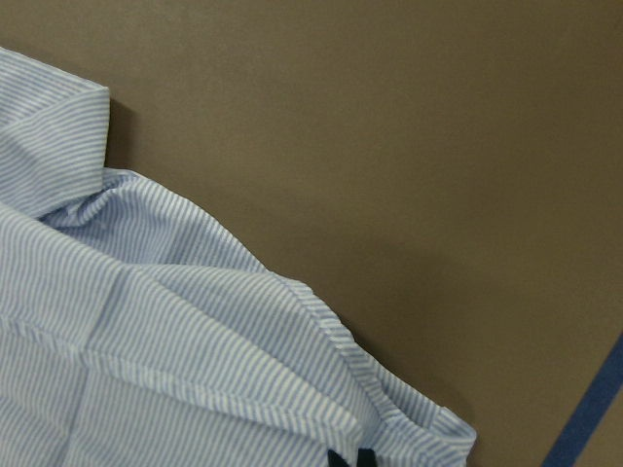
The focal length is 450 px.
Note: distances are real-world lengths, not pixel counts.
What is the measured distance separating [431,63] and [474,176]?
0.167 feet

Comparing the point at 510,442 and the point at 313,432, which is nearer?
the point at 313,432

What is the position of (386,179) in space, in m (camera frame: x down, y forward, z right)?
(-0.022, 0.188, 0.031)

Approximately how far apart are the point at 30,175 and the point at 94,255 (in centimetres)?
6.5

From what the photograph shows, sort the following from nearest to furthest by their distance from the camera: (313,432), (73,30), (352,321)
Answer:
(313,432) < (352,321) < (73,30)

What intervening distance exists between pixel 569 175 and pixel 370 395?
0.116 metres

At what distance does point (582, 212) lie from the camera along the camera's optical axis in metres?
0.177

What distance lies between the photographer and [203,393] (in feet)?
0.511

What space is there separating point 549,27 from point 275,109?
117mm

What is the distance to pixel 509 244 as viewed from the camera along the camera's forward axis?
180 mm

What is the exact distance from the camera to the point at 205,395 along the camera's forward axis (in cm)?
15.5

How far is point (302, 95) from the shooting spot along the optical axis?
0.642 feet

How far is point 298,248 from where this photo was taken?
19.2 centimetres

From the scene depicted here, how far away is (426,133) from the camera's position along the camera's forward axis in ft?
0.614

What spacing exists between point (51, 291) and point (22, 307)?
17 mm

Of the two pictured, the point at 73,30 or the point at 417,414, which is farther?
the point at 73,30

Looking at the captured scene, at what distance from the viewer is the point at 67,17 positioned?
0.212 m

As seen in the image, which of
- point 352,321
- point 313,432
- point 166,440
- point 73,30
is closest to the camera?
point 313,432

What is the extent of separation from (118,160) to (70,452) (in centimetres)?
12.6

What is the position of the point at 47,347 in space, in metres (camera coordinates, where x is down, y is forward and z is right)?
(0.045, 0.176, -0.104)

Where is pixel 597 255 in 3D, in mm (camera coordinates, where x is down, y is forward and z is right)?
(9, 175, 111)

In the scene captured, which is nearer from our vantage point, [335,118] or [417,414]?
[417,414]

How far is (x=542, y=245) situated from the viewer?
178 millimetres
